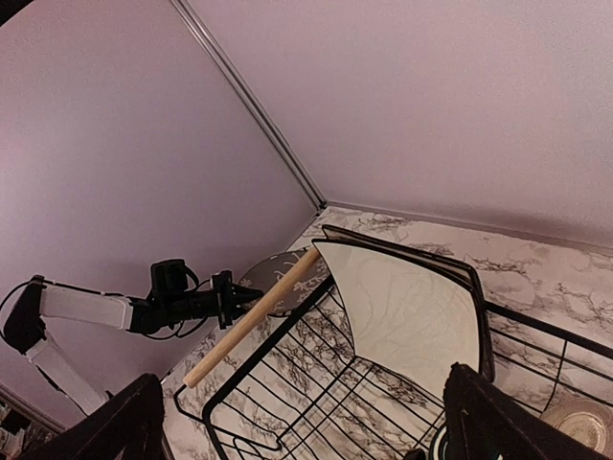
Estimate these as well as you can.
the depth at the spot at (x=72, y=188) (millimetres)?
625 millimetres
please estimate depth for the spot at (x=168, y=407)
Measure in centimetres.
64.3 centimetres
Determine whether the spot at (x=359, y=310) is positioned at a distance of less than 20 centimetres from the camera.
No
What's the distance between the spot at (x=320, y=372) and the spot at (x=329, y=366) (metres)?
0.019 metres
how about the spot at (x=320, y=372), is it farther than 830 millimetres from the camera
No
